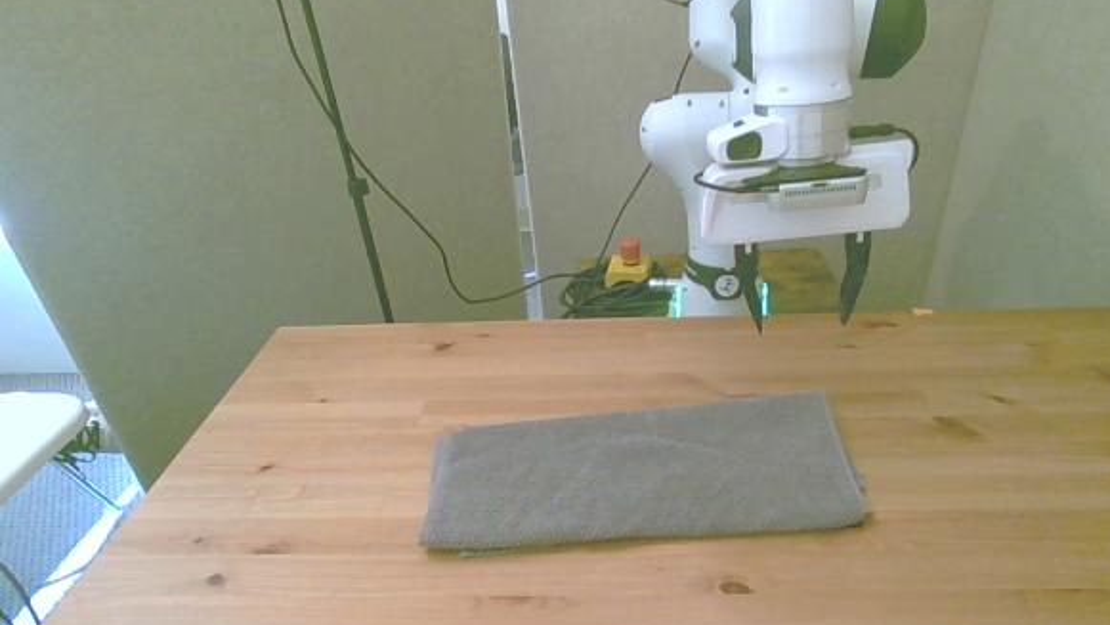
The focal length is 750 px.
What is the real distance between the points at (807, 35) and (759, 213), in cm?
15.7
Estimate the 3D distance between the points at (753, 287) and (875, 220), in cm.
12.9
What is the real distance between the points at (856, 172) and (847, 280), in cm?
10.6
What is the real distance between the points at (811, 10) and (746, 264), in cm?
22.9
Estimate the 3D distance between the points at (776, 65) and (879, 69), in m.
0.142
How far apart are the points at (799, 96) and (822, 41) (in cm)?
4.5
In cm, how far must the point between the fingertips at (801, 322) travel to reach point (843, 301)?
4.7
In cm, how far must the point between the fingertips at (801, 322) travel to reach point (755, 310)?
5.5
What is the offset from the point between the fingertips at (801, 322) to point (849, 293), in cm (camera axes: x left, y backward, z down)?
-4.1, 2.6, -2.7
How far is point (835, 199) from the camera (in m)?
0.698
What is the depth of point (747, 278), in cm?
74.0
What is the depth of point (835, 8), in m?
0.607
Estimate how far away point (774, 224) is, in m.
0.709
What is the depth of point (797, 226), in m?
0.709
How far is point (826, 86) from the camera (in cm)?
63.3
